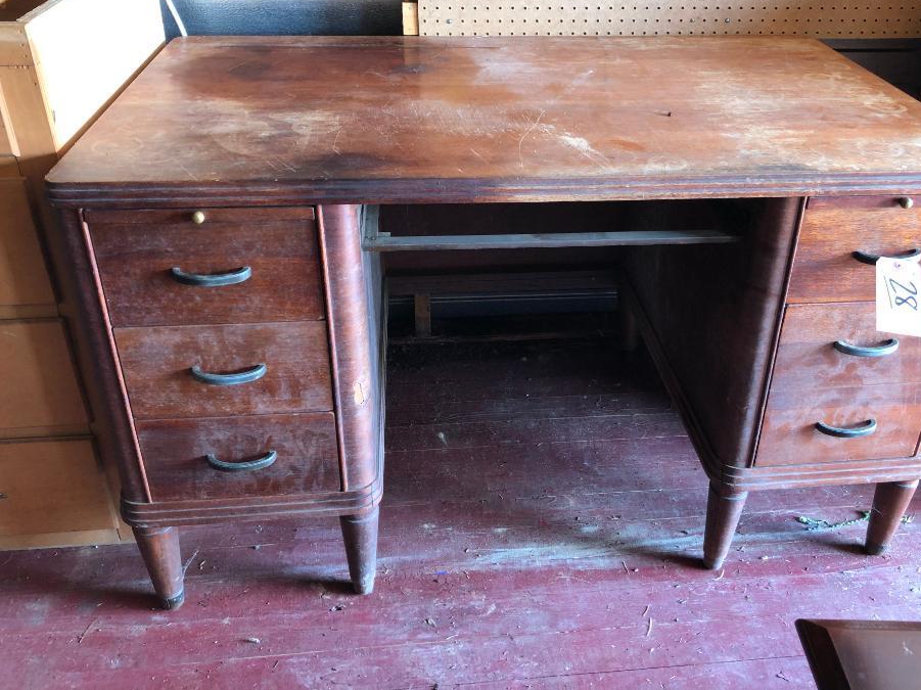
What depth does the camera see the center drawer rail at <527, 239> at in feet? Round it. Use a full sentence. Judging by eye, the center drawer rail at <527, 239> is 6 ft from the camera.
From where the camera sits, does point <203, 251> lie nearer than point <434, 580>? Yes
Checking: how far is the auction tag at <900, 295> from my camera right now in feet? Round it. Use a full sentence. From the viewpoint of this photo, the auction tag at <900, 295> is 6 ft away.
Please compare point <787, 348> and point <615, 435> and say which is nearer to the camera. Use a full sentence. For point <787, 348> versus point <615, 435>, closer to the camera is point <787, 348>.
Give me the direct distance from the auction tag at <900, 295> to the center drawer rail at <527, 239>. Give it in feet. Round it. Use a full sentence. As the crow flies, the auction tag at <900, 295> to the center drawer rail at <527, 239> is 2 ft.
How far off is point <615, 435> from point <434, 580> in feet? Round it. Use a full sentence. In the real scene, point <434, 580> and point <615, 435> are separated by 2 ft, point to point.
